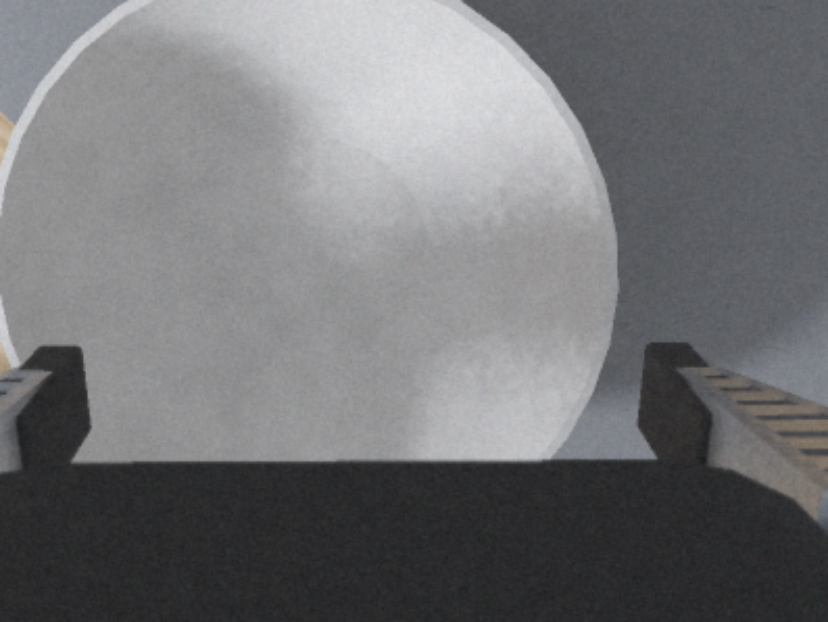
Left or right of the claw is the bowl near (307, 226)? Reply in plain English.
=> Left for the bowl.
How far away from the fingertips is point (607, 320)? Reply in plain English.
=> I'd put it at 5.1 in.
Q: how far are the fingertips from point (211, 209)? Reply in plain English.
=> Roughly 6.8 in.
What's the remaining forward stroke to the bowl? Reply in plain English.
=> 6.4 in.
